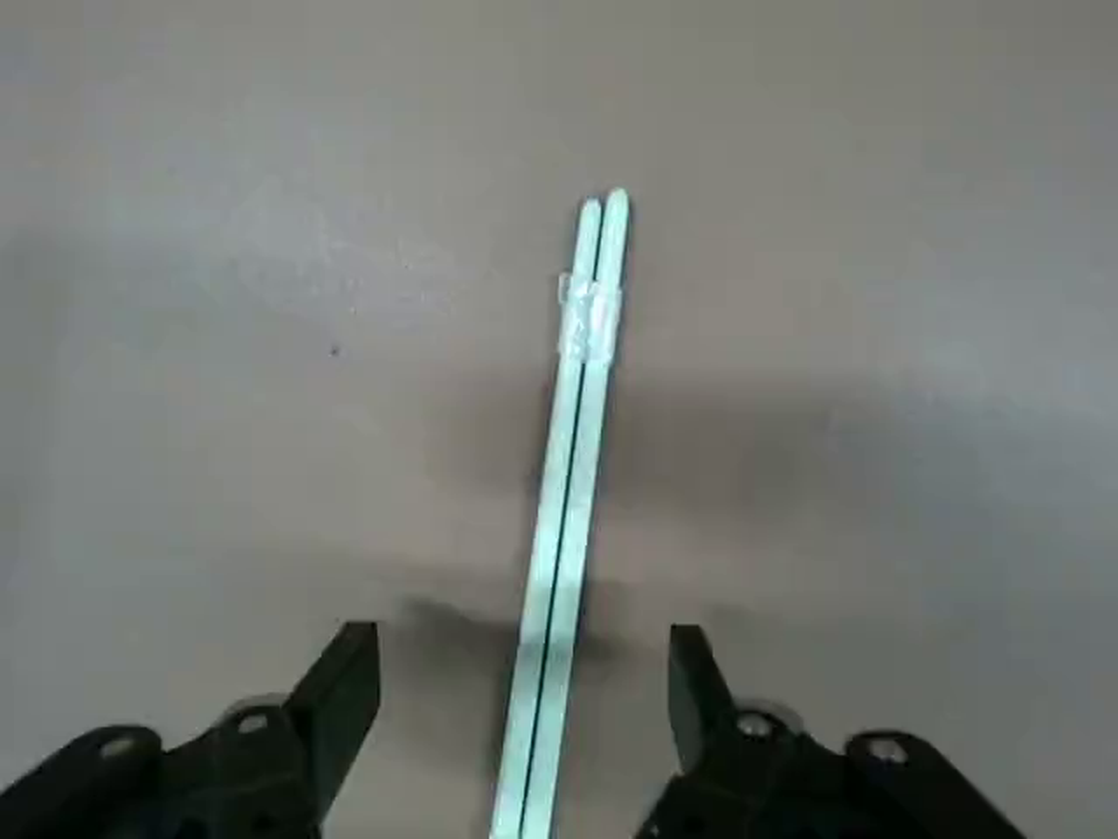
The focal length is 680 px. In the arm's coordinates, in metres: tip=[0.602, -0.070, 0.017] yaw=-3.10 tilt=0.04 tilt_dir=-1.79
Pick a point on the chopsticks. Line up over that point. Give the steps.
Chopsticks: at (563, 507)
Where the gripper would land: (530, 618)
Offset right in the picture ≈ 0.009 m
Offset up in the picture ≈ 0.029 m
Picture right, in the arm's axes = (cos(yaw), sin(yaw)) = (cos(-3.10), sin(-3.10)) = (-0.999, -0.042)
Picture up, in the arm's axes = (-sin(yaw), cos(yaw)) = (0.042, -0.999)
Move = offset right · picture right + offset up · picture up = 0.009 · (-0.999, -0.042) + 0.029 · (0.042, -0.999) = (-0.008, -0.029) m
Goal = tip + move = (0.602, -0.070) + (-0.008, -0.029) = (0.594, -0.099) m
Length of the move = √((-0.008)² + (-0.029)²) = 0.030 m
Lined up already (within 0.02 m)? 0.030 ≥ 0.02, so no
